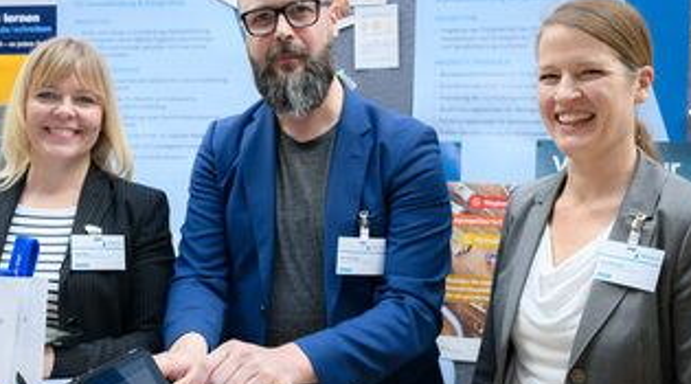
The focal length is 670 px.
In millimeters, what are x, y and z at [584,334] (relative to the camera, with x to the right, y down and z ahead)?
(369, 217, 1105)

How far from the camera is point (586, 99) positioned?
1127 millimetres

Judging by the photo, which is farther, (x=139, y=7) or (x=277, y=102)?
(x=139, y=7)

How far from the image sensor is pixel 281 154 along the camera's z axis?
1381mm

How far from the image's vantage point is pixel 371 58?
2165mm

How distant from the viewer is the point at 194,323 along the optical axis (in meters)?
1.26

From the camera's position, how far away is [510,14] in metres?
2.09

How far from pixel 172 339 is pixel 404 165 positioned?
21.5 inches

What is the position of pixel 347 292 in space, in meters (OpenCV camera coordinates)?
(0.00, 0.19, 1.33)

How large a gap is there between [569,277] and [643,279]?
0.12 metres

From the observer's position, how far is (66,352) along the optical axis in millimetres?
1300

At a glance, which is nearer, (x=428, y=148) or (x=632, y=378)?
(x=632, y=378)

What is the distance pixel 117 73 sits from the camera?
2.29 meters

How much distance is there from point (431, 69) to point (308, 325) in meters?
1.09

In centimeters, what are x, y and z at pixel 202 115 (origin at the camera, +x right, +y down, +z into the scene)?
(-50, -27, 229)

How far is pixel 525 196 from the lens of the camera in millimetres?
1328

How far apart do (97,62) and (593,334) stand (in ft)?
3.68

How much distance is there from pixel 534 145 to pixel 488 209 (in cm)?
24

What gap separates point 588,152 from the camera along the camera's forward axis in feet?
3.83

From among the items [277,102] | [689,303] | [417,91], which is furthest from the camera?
[417,91]

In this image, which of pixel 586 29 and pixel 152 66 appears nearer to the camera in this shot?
pixel 586 29

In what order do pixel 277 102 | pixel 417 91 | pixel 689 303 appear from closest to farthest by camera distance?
pixel 689 303
pixel 277 102
pixel 417 91

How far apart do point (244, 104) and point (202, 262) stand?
3.28 ft
